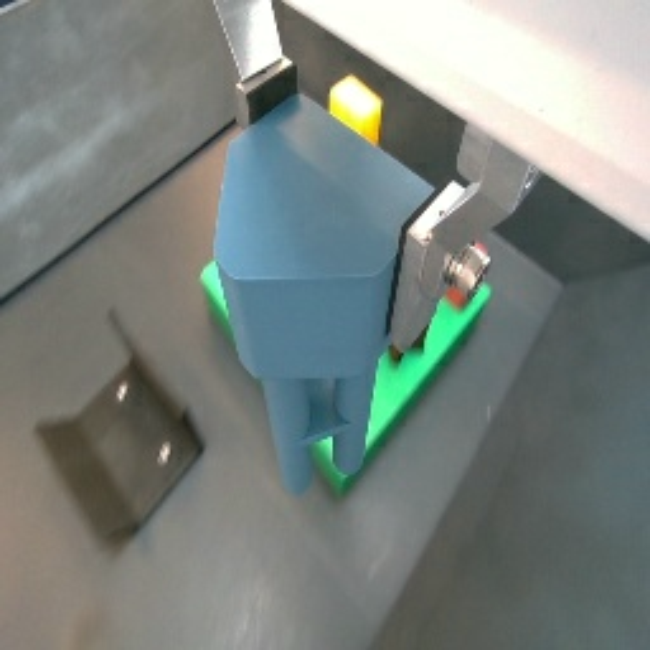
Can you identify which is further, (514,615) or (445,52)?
(514,615)

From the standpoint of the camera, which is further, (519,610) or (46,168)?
(46,168)

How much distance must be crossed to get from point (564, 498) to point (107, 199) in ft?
1.895

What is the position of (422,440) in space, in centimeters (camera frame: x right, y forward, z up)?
(11.1, 41.6, -9.1)

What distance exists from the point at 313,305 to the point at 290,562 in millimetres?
302

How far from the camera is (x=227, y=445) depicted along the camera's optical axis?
16.17 inches

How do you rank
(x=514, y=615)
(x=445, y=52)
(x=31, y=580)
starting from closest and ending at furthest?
(x=445, y=52) → (x=514, y=615) → (x=31, y=580)

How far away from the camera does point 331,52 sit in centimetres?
60.5

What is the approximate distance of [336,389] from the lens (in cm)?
18.7

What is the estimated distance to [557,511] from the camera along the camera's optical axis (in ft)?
1.021

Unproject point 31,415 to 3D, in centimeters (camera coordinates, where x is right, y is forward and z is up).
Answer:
(-30.7, 42.1, -7.3)

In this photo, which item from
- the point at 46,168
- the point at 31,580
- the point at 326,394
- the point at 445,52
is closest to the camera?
the point at 445,52

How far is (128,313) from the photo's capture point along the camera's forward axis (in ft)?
1.563

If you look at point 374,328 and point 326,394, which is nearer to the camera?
point 374,328

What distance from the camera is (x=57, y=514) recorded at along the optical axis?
1.245 feet

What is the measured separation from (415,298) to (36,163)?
551mm

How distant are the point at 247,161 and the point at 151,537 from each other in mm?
336

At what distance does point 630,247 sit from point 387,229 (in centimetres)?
46.3

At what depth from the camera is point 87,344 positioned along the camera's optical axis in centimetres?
45.8

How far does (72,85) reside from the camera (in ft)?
1.670

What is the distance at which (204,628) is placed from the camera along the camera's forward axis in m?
0.342

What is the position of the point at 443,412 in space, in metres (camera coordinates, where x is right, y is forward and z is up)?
(0.136, 0.429, -0.071)

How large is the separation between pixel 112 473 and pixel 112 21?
1.477ft
